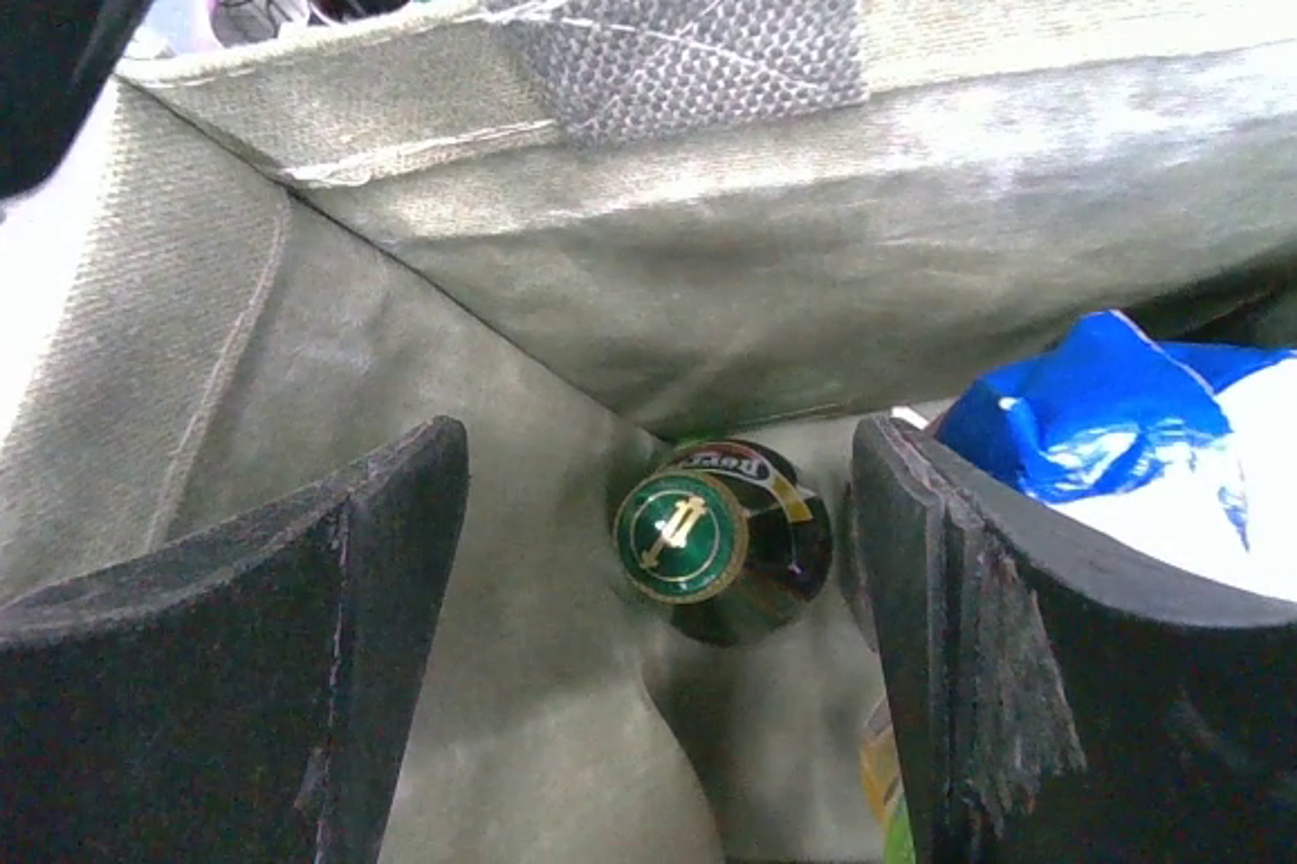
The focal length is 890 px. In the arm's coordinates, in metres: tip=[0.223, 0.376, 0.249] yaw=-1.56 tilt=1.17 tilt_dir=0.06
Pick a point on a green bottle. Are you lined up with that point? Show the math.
Green bottle: at (712, 539)
Going straight down, the gripper lands at: (690, 468)
Offset right in the picture ≈ 0.005 m
Offset up in the picture ≈ -0.016 m
Picture right, in the arm's axes = (cos(yaw), sin(yaw)) = (cos(-1.56), sin(-1.56)) = (0.011, -1.000)
Picture up, in the arm's axes = (-sin(yaw), cos(yaw)) = (1.000, 0.011)
Move = offset right · picture right + offset up · picture up = 0.005 · (0.011, -1.000) + (-0.016) · (1.000, 0.011) = (-0.016, -0.005) m
Goal = tip + move = (0.223, 0.376) + (-0.016, -0.005) = (0.207, 0.371) m
Length of the move = √((-0.016)² + (-0.005)²) = 0.017 m
Lined up (within 0.02 m)? 0.017 < 0.02, so yes
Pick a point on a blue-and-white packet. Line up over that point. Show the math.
Blue-and-white packet: at (1156, 449)
Going straight down, the gripper lands at: (690, 468)
Offset right in the picture ≈ 0.077 m
Offset up in the picture ≈ -0.007 m, after correcting for the viewing angle (in raw pixels, the point is above the landing spot)
Picture right, in the arm's axes = (cos(yaw), sin(yaw)) = (cos(-1.56), sin(-1.56)) = (0.011, -1.000)
Picture up, in the arm's axes = (-sin(yaw), cos(yaw)) = (1.000, 0.011)
Move = offset right · picture right + offset up · picture up = 0.077 · (0.011, -1.000) + (-0.007) · (1.000, 0.011) = (-0.006, -0.077) m
Goal = tip + move = (0.223, 0.376) + (-0.006, -0.077) = (0.217, 0.299) m
Length of the move = √((-0.006)² + (-0.077)²) = 0.077 m
Lined up already (within 0.02 m)? 0.077 ≥ 0.02, so no
